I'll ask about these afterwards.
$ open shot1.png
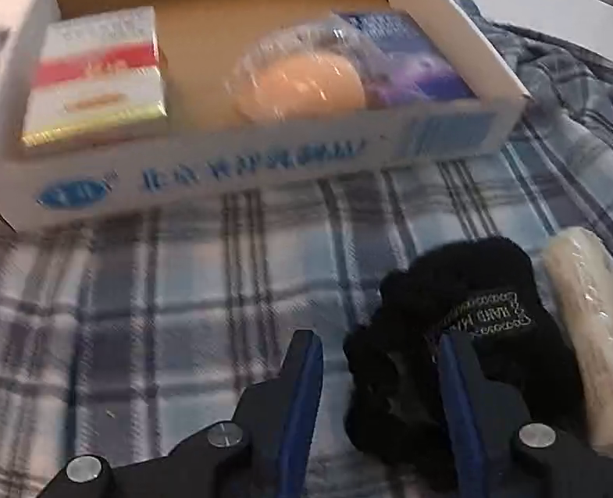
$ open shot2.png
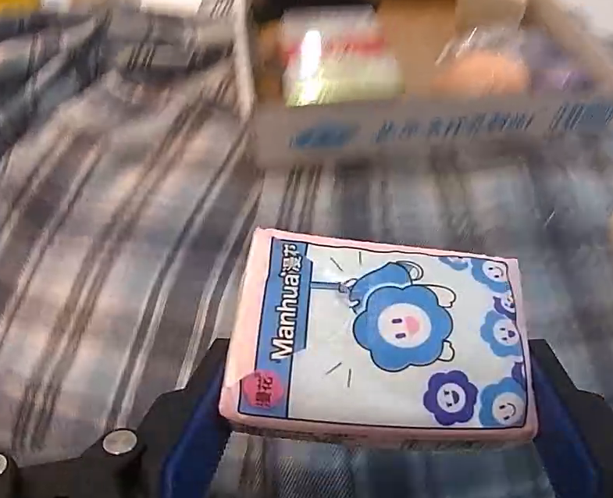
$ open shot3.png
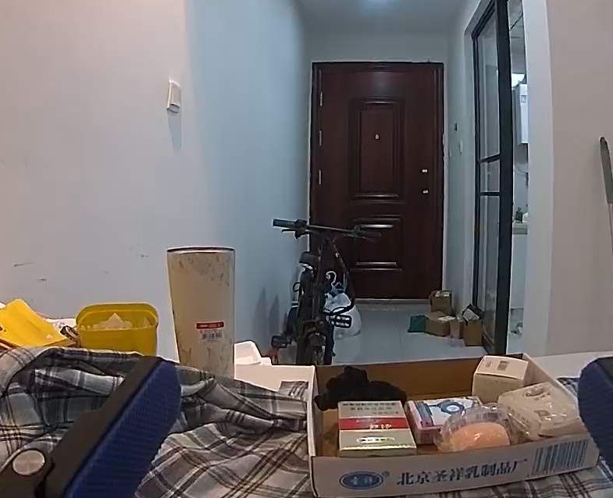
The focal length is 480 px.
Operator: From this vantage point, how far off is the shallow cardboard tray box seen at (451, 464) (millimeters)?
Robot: 320
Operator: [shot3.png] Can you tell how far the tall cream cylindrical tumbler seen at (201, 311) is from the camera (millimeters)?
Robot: 536
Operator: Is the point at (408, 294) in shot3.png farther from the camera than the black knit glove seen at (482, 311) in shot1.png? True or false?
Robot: True
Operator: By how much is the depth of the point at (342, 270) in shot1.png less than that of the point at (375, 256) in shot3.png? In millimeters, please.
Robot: 4142
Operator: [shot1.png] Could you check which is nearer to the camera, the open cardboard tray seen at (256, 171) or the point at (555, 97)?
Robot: open cardboard tray seen at (256, 171)
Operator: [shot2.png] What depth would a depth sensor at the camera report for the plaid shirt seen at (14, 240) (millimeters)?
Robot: 226
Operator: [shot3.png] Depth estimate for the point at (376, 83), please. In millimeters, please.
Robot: 4170
